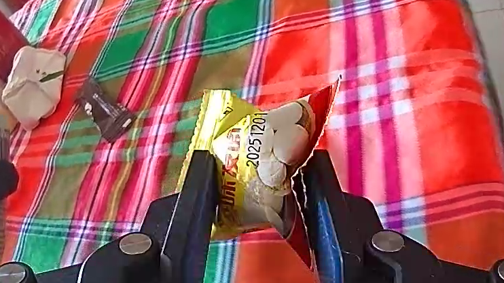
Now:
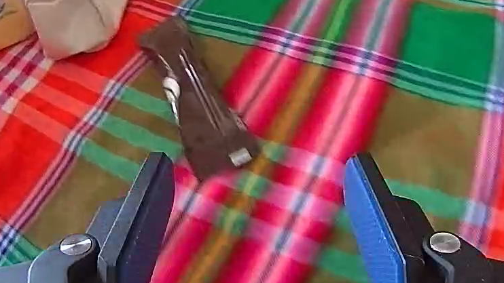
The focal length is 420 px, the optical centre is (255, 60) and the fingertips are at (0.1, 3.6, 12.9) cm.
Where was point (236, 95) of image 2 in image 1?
[123, 99]
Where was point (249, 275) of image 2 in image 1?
[141, 174]
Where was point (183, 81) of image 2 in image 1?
[95, 105]
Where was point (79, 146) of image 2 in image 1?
[53, 161]
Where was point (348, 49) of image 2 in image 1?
[176, 49]
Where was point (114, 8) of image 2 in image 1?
[55, 89]
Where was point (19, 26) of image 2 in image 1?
[7, 121]
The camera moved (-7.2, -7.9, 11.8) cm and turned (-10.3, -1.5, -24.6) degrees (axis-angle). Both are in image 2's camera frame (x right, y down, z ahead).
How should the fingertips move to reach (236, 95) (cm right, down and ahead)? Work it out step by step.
Same point in image 1: (123, 99)
Lens distortion: small
With the camera's turn undone = (123, 99) rotated by (10.3, 1.5, 24.6) degrees = (145, -31)
Parallax in y = -31 - 95 = -126 px
Pixels from centre = -31 - 60 = -91 px
Depth = (focal length * move down - pixels from centre * move ahead) / parallax = (420 * (-7.9) - (-91) * 11.8) / (-126) = (-3318 - (-1073.8)) / (-126) = -2244.2 / (-126) = 17.8 cm
Right of the camera = (x - centre x) * depth / focal length = (236 - 255) * 17.8 / 420 = -0.8 cm
Down from the camera = (y - centre y) * depth / focal length = (95 - 60) * 17.8 / 420 = 1.5 cm
Offset = (right, down, depth) - fingertips = (-0.8, 1.5, 17.8) - (0.1, 3.6, 12.9) = (-0.9, -2.1, 4.9) cm
Between the fingers? no
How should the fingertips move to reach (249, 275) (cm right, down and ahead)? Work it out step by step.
Same point in image 1: (141, 174)
Lens distortion: large, but it mostly cancels out here
With the camera's turn undone = (141, 174) rotated by (10.3, 1.5, 24.6) degrees = (134, 44)
Parallax in y = 44 - 275 = -231 px
Pixels from centre = 44 - 60 = -16 px
Depth = (focal length * move down - pixels from centre * move ahead) / parallax = (420 * (-7.9) - (-16) * 11.8) / (-231) = (-3318 - (-188.8)) / (-231) = -3129.2 / (-231) = 13.5 cm
Right of the camera ~ -0.2 cm
Down from the camera ~ 7.6 cm
Offset = (right, down, depth) - fingertips = (-0.2, 7.6, 13.5) - (0.1, 3.6, 12.9) = (-0.3, 4.0, 0.6) cm
Between the fingers? no
